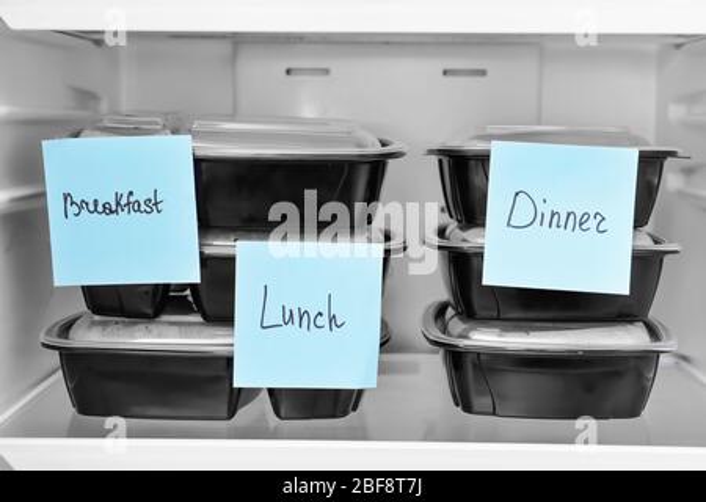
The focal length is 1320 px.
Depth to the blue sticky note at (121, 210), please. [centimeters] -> Approx. 71.0 centimeters.
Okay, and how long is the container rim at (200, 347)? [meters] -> Approx. 0.196 meters.
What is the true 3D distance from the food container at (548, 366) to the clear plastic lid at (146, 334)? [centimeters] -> Approx. 22.3 centimeters.
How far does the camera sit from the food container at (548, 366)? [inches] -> Approx. 28.6 inches.
